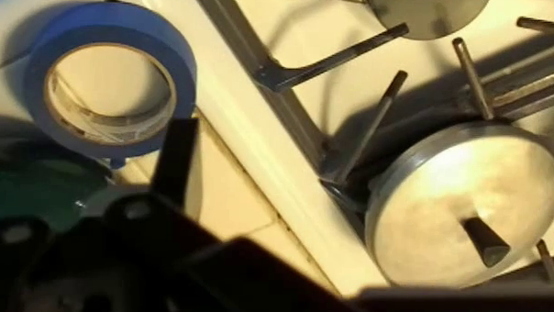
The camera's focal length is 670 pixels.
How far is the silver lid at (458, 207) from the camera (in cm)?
48.0
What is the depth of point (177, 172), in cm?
12.8
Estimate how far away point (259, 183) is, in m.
0.51
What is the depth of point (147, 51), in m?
0.41
